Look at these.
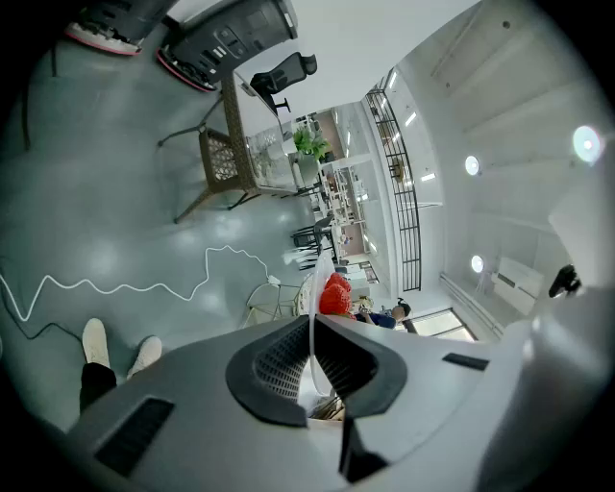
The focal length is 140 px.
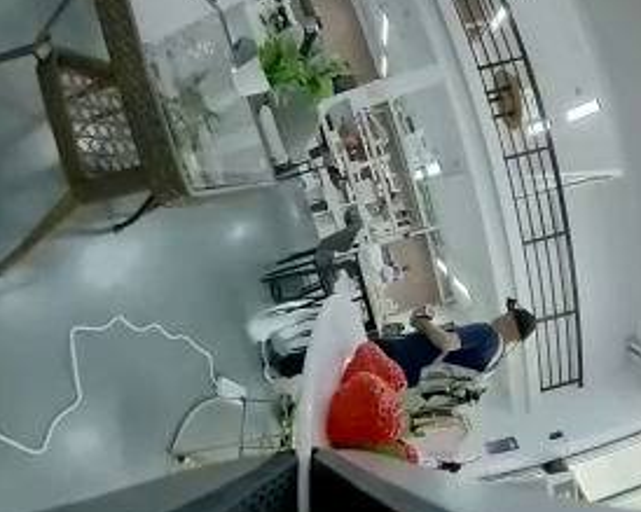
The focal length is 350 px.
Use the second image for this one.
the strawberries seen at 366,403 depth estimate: 12 cm
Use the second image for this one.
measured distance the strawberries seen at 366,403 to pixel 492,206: 536 cm
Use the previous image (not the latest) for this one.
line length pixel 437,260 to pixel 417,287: 136 cm
